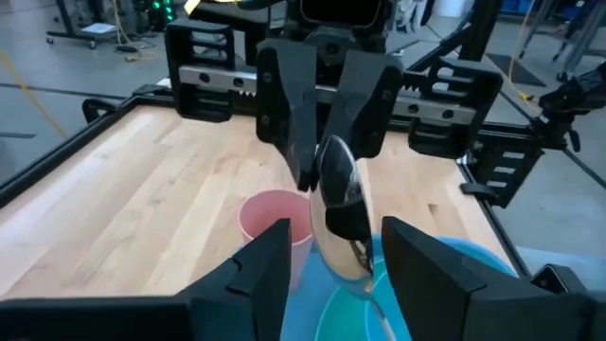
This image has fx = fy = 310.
Question: Need the vertical delta between the gripper's pointing axis and the metal spoon @ column 338, row 192 in end-effector coordinates.
Answer: Up by 0.016 m

